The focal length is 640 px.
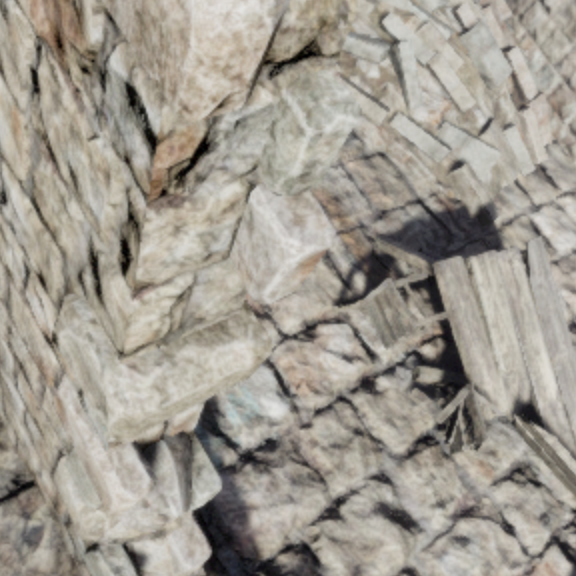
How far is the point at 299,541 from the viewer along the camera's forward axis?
5.78m

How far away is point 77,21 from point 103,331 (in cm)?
121

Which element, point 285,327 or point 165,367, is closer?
point 165,367

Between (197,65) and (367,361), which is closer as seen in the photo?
(197,65)

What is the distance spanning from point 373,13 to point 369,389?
18.1 ft

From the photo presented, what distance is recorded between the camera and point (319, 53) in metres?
1.85

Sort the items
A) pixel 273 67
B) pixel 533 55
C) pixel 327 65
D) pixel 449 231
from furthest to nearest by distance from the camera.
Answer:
pixel 533 55 > pixel 449 231 > pixel 327 65 > pixel 273 67

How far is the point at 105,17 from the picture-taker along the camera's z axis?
5.51 ft

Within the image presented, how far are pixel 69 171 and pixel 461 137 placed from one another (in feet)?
25.2

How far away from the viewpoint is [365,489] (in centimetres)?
631

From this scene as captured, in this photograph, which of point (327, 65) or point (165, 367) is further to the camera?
point (165, 367)

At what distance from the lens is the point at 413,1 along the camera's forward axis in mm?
9375

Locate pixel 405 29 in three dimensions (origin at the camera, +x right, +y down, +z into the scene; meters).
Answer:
(1.61, -3.57, 8.96)

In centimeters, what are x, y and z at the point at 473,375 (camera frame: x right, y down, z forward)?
(202, 96, 704)

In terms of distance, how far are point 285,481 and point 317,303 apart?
2.06m

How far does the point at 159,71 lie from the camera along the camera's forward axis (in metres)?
1.47

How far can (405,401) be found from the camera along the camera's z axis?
7.03m

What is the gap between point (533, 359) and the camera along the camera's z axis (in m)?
7.35

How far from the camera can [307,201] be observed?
2.22m

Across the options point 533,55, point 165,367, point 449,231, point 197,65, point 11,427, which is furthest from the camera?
point 533,55

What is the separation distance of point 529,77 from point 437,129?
204cm

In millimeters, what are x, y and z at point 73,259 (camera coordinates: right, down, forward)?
(-856, -113, 2522)

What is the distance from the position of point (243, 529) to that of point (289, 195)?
14.1ft
